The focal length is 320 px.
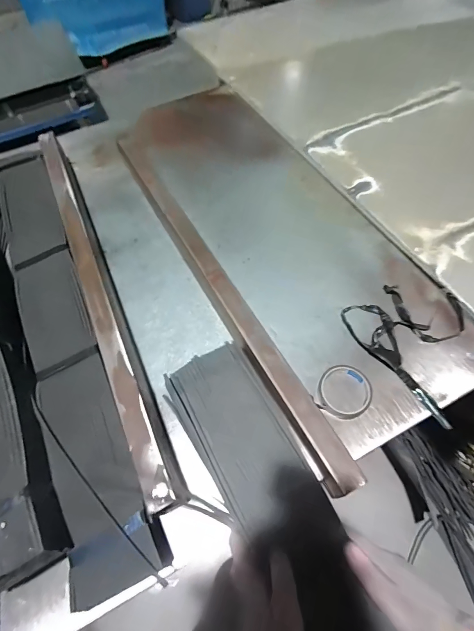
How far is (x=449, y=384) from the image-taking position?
56.2 cm

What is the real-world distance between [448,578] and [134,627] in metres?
1.096

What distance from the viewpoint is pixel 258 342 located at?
522 millimetres

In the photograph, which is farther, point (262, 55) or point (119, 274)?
point (262, 55)

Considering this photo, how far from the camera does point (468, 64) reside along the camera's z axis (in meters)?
1.210

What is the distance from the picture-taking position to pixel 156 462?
438 millimetres

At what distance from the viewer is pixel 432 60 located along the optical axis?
1252mm

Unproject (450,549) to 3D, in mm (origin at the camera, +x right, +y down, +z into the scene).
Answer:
(732, 807, 1045)

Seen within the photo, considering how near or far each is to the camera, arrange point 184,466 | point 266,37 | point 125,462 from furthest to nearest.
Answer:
point 266,37 > point 184,466 > point 125,462

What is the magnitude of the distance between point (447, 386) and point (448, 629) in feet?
1.211

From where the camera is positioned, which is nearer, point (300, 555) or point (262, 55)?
point (300, 555)

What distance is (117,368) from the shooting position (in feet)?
1.702

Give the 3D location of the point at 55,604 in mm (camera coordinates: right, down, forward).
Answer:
(-258, 415, 445)

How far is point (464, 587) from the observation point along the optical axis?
38.82 inches

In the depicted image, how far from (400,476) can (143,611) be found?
3.495ft

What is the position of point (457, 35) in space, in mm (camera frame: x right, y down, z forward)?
(823, -1035, 1256)

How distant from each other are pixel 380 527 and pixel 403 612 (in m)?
0.962

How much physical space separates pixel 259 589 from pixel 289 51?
1.613 metres

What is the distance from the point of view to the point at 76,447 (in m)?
0.470

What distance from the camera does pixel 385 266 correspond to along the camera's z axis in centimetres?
68.1

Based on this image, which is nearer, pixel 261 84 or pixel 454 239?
pixel 454 239

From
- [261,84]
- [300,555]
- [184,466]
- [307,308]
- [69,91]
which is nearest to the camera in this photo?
[300,555]

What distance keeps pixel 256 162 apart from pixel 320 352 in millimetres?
573
